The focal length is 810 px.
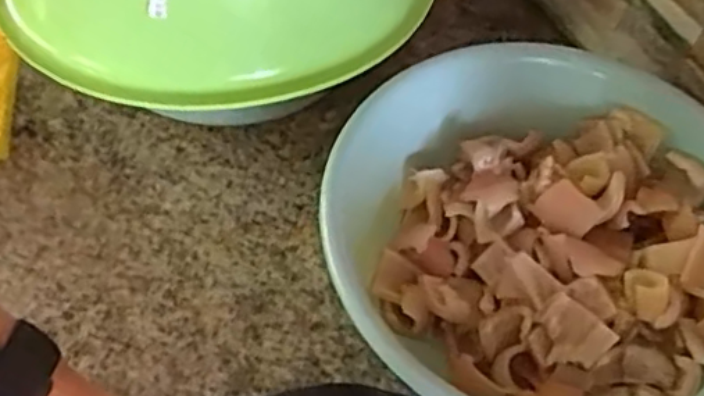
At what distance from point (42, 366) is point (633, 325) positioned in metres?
0.359

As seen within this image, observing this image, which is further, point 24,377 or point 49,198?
point 49,198

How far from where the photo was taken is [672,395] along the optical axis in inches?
19.74

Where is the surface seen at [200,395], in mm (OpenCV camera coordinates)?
(-99, 129, 521)

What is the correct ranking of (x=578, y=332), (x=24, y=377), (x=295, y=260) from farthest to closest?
(x=295, y=260)
(x=578, y=332)
(x=24, y=377)

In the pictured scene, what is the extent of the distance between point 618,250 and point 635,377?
8.2cm

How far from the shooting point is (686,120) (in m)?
0.567

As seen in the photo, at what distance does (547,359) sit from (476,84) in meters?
0.208

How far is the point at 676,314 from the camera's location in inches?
19.94

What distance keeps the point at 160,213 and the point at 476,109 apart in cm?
24.8

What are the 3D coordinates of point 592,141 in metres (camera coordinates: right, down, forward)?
(0.175, -0.041, 0.591)

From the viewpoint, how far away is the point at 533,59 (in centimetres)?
59.7

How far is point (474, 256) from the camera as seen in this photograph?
0.562 metres

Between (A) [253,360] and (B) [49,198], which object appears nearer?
(A) [253,360]

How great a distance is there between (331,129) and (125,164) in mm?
166

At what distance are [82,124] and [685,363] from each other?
47.1 centimetres

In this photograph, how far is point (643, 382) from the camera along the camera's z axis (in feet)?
1.650

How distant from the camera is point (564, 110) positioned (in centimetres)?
59.7

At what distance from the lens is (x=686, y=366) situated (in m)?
0.505

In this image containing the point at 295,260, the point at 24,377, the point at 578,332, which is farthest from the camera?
the point at 295,260

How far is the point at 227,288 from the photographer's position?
0.569 m

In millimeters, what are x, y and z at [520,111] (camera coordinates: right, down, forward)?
(125, -64, 601)
